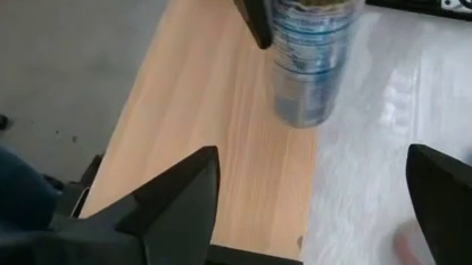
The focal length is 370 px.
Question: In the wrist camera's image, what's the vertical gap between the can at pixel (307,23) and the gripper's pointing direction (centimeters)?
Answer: up: 3.2

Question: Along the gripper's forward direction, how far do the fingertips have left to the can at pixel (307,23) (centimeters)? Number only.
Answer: 8.3

